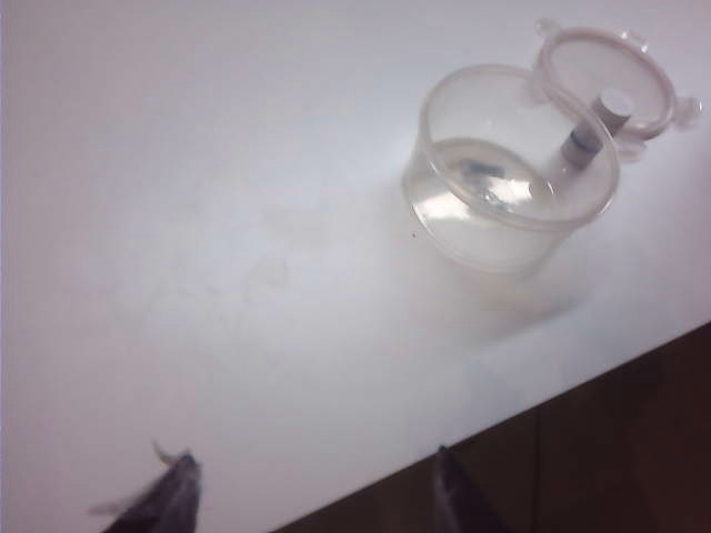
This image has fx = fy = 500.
| fingertip-to-box at pixel (513, 167) distance (cm) | 41.6 |
